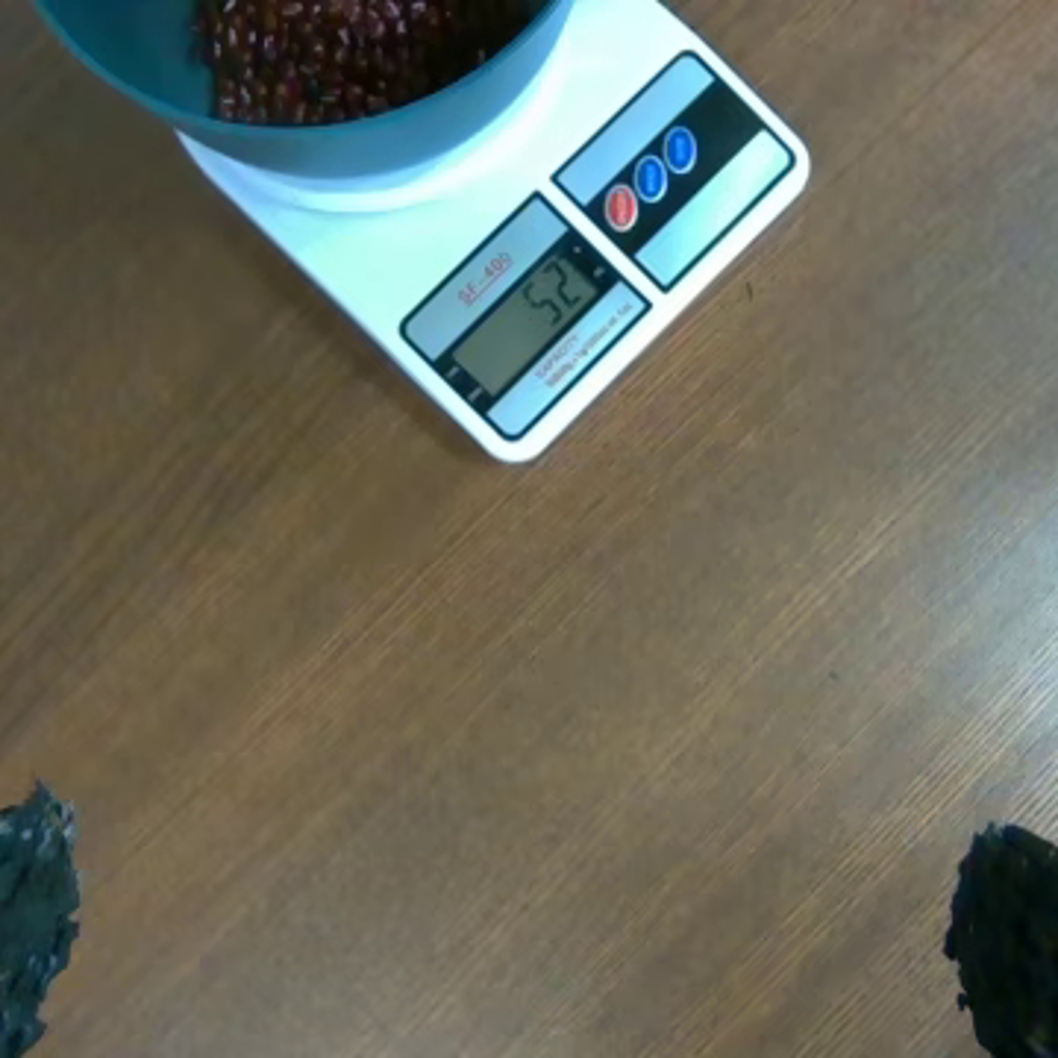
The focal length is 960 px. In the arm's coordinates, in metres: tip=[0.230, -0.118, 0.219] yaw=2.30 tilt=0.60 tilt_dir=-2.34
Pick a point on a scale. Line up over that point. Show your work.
Scale: pixel (512, 260)
Spot straight below the gripper: (563, 727)
Offset right in the image ≈ -0.017 m
Offset up in the image ≈ 0.156 m
Image right, in the arm's axes = (cos(yaw), sin(yaw)) = (cos(2.30), sin(2.30)) = (-0.666, 0.746)
Image up, in the arm's axes = (-sin(yaw), cos(yaw)) = (-0.746, -0.666)
Move = offset right · image right + offset up · image up = -0.017 · (-0.666, 0.746) + 0.156 · (-0.746, -0.666) = (-0.105, -0.117) m
Goal = tip + move = (0.230, -0.118) + (-0.105, -0.117) = (0.125, -0.235) m
Length of the move = √((-0.105)² + (-0.117)²) = 0.157 m
Lined up already (within 0.02 m)? 0.157 ≥ 0.02, so no
